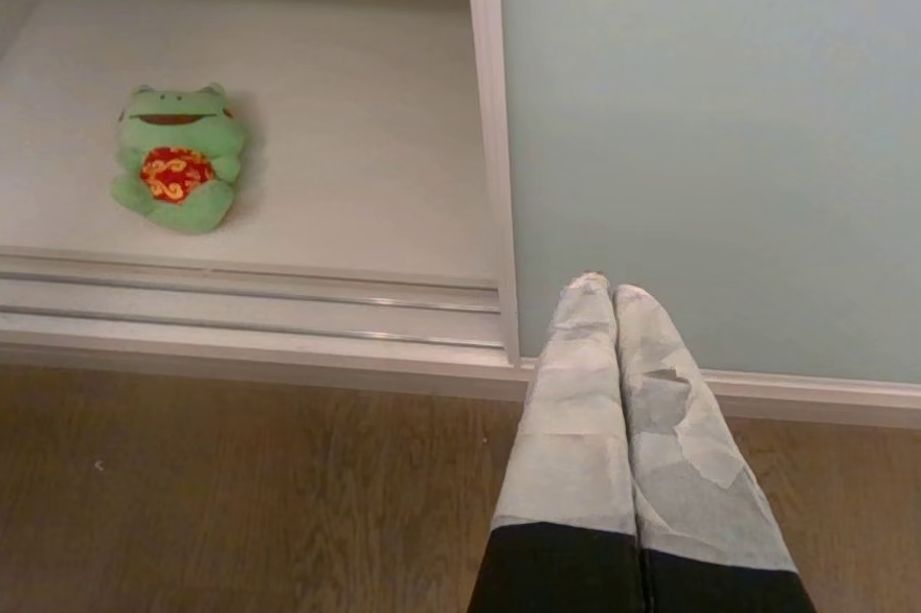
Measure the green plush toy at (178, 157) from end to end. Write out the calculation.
True size ~ 15.5 cm
Endpoints: (170, 228), (186, 91)
Size in pixels = sqrt((186 - 170)**2 + (228 - 91)**2) = 138 px
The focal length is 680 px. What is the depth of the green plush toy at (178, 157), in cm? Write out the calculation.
Depth = focal length * true size / size in pixels = 680 * 15.5 / 138 = 76.4 cm
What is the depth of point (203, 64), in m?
0.852
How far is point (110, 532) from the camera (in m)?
0.668
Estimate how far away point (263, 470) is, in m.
0.703
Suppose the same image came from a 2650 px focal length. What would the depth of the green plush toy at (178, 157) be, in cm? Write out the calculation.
Depth = focal length * true size / size in pixels = 2650 * 15.5 / 138 = 297.6 cm
